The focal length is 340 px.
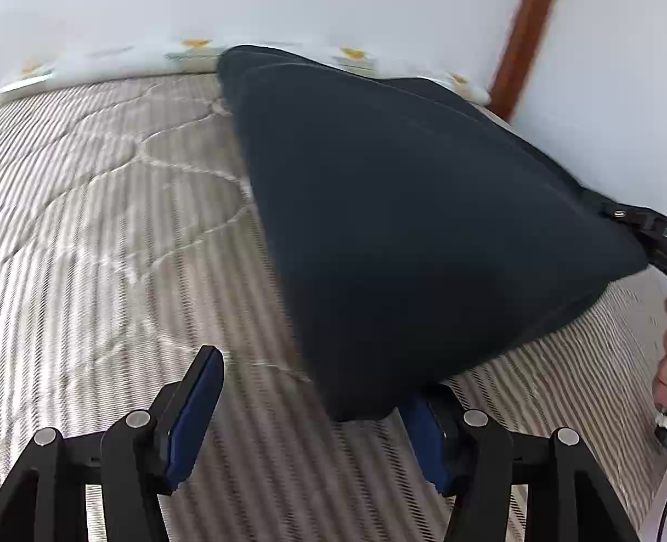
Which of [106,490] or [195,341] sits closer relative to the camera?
[106,490]

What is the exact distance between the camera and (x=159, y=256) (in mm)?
160

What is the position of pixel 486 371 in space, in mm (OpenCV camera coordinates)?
(80, 52, 158)

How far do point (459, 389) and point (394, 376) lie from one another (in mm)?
72

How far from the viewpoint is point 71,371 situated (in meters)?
0.107

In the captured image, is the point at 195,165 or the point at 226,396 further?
the point at 195,165

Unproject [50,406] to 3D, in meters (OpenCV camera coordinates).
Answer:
(-0.113, 0.057, 0.094)

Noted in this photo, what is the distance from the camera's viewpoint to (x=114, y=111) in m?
0.255

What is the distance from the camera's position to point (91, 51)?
11.34 inches

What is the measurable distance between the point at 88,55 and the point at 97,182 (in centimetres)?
27.8

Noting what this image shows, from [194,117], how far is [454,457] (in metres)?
0.316

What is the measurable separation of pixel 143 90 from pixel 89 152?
139mm

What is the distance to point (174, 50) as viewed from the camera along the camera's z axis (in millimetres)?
331

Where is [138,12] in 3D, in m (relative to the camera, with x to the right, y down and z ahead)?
(-0.246, -0.337, 0.291)

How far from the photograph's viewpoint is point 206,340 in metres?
0.136

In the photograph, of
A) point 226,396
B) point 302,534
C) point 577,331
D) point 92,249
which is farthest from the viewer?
point 577,331

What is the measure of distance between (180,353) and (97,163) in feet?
0.568

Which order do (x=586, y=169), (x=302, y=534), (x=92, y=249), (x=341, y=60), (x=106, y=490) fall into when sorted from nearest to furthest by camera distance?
(x=106, y=490)
(x=302, y=534)
(x=92, y=249)
(x=341, y=60)
(x=586, y=169)

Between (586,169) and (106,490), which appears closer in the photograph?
(106,490)

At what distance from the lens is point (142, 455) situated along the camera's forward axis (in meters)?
0.060

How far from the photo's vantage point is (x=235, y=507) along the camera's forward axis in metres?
0.093

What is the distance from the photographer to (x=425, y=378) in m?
0.098

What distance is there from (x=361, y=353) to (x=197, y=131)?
0.242 metres
